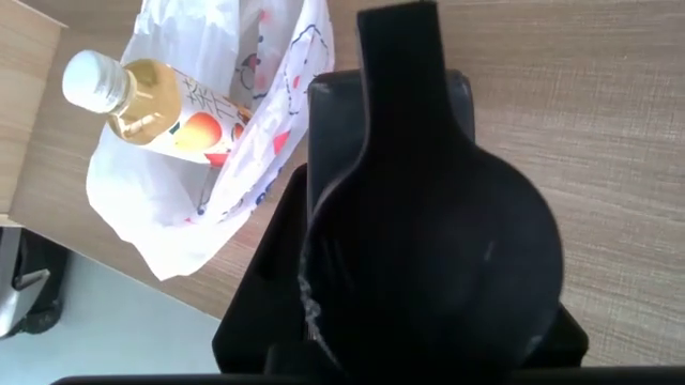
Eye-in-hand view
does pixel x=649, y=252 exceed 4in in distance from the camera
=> Yes.
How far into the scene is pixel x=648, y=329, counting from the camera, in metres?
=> ~0.223m.
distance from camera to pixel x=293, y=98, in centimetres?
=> ~31.5cm.
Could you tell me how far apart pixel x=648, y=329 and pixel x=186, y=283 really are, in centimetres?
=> ~40.0cm.
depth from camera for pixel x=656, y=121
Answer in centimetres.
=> ~24.3cm.
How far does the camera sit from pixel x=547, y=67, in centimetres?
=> ~27.8cm.
